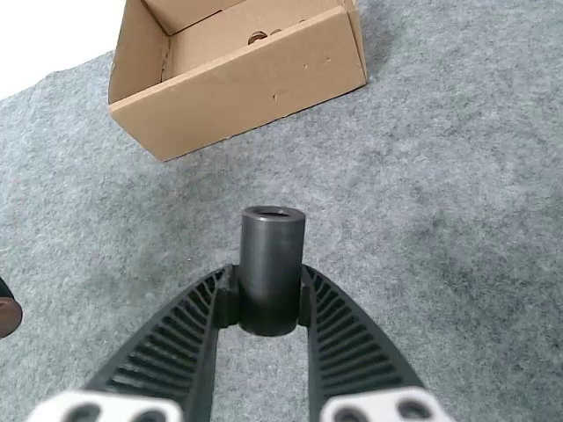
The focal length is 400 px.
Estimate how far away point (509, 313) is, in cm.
19.9
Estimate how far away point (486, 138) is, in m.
0.247
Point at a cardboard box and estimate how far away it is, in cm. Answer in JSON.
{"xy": [190, 85], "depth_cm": 27.9}
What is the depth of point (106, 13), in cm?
44.3
